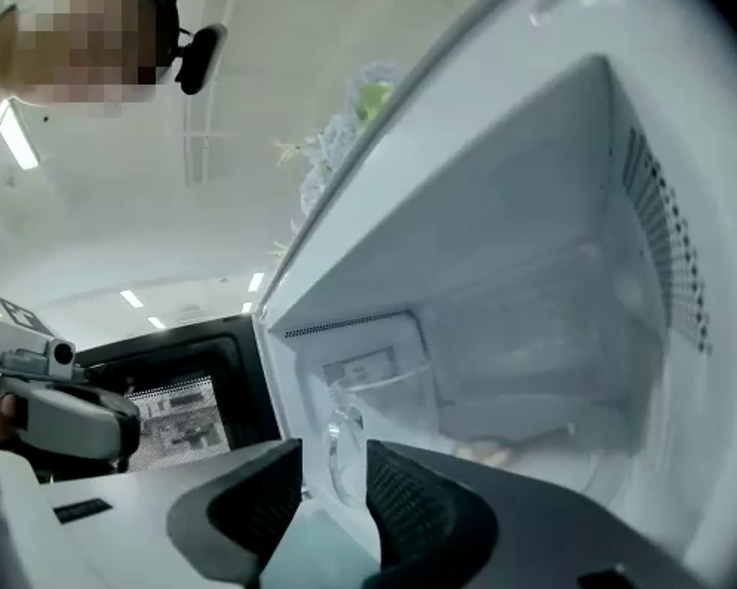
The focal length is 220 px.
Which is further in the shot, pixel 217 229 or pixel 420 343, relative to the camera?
pixel 217 229

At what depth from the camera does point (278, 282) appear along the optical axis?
0.185m

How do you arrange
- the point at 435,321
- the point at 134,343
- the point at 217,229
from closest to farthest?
the point at 134,343
the point at 435,321
the point at 217,229

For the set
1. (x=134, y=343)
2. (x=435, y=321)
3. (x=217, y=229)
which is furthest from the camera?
(x=217, y=229)

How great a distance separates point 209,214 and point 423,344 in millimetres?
2958

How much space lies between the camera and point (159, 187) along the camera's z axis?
5.800 ft

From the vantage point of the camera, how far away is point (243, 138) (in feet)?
6.427

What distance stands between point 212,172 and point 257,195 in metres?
0.611

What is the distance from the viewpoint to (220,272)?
2.496 metres

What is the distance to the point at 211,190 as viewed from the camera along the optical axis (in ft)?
7.171

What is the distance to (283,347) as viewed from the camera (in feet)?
0.815

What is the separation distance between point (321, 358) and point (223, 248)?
2.948m

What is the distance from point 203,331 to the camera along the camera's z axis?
0.212m

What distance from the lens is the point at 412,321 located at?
37.2 cm

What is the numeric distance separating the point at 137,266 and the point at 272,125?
7.077 feet

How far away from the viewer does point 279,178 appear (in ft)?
8.573

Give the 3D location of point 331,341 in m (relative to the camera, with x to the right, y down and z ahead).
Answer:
(-0.049, 0.063, 0.289)

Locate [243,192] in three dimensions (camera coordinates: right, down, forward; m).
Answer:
(-1.492, -1.319, 2.435)

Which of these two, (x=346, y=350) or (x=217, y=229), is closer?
(x=346, y=350)

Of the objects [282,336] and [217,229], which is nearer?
[282,336]

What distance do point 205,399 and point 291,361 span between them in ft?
0.387

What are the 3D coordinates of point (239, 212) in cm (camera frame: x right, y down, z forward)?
(-158.9, -108.2, 250.6)

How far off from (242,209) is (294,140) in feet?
3.464
